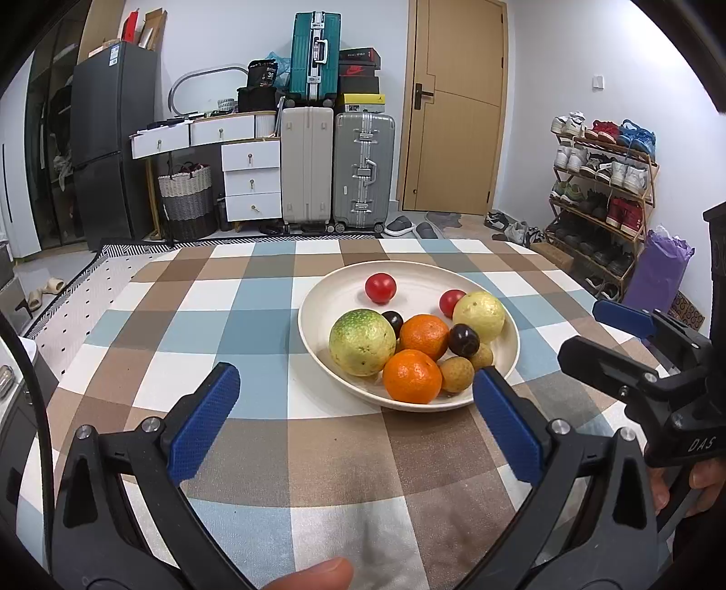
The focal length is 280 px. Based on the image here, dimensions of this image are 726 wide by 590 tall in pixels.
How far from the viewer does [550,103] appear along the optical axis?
4.945ft

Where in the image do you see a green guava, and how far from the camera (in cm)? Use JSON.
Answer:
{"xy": [360, 341], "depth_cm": 20.0}

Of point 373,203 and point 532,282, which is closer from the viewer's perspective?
point 532,282

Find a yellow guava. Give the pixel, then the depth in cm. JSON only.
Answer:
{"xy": [479, 315], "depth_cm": 23.8}

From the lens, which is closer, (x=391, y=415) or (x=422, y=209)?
(x=391, y=415)

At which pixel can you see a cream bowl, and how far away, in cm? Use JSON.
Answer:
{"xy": [344, 284], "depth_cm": 32.4}

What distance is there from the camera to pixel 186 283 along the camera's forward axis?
33.8cm

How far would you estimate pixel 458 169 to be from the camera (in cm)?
231.1

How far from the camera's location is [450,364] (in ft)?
0.678

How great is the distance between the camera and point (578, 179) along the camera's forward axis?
4.259 feet

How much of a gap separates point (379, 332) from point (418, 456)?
0.098 metres

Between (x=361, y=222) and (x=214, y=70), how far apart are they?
1650 mm

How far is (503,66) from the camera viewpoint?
1766mm

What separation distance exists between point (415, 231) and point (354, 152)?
693 mm

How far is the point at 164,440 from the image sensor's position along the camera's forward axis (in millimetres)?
53

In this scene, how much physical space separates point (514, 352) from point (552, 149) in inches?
91.95

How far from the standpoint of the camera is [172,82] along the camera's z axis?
1.362 m

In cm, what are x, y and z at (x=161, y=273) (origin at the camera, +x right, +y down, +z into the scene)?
(-30.2, -1.7, 35.8)

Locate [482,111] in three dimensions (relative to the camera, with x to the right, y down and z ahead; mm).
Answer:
(1168, -1596, 2020)

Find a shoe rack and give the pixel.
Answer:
(604,191)

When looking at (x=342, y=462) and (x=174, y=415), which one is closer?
(x=174, y=415)
